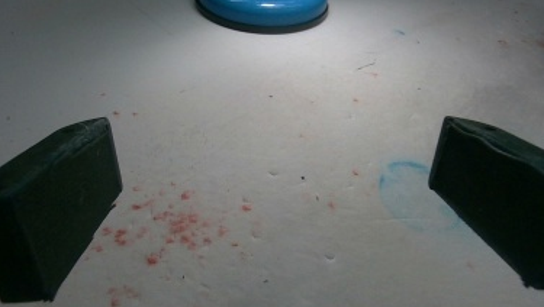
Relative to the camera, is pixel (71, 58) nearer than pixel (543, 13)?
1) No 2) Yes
2

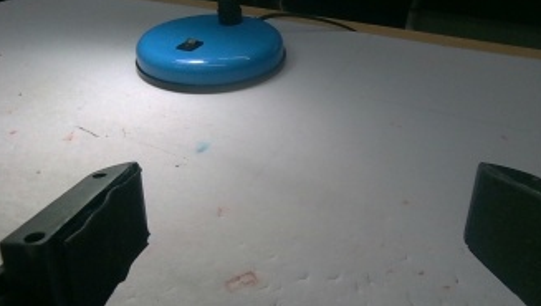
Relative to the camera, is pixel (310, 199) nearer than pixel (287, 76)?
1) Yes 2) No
1

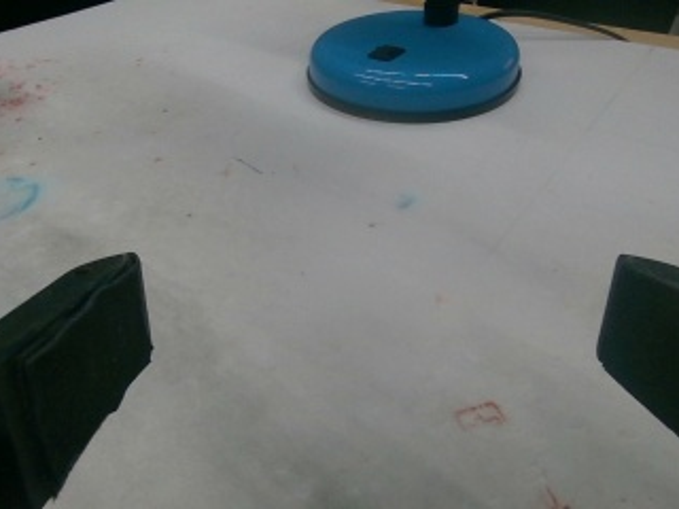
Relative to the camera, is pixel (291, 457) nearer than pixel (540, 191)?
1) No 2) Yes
2

